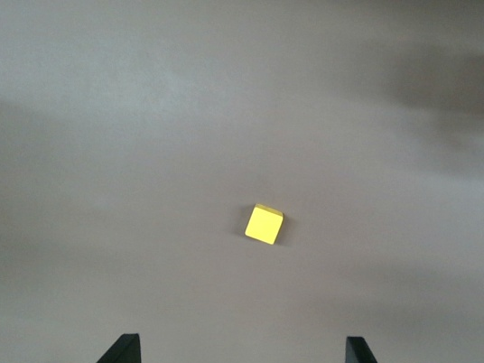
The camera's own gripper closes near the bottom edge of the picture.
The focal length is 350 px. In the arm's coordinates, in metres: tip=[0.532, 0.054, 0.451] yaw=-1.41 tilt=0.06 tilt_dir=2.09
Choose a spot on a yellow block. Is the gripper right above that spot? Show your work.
Yellow block: at (265, 220)
Spot straight below the gripper: (274, 220)
Gap right in the picture ≈ -0.014 m
Gap up in the picture ≈ 0.000 m
Picture right, in the arm's axes = (cos(yaw), sin(yaw)) = (cos(-1.41), sin(-1.41)) = (0.160, -0.987)
Picture up, in the arm's axes = (-sin(yaw), cos(yaw)) = (0.987, 0.160)
Move = gap right × picture right + gap up × picture up = -0.014 × (0.160, -0.987) + 0.000 × (0.987, 0.160) = (-0.002, 0.014) m
Goal = tip + move = (0.532, 0.054) + (-0.002, 0.014) = (0.530, 0.068) m
Distance to move = √((-0.002)² + 0.014²) = 0.014 m
Lined up (within 0.02 m)? 0.014 < 0.02, so yes
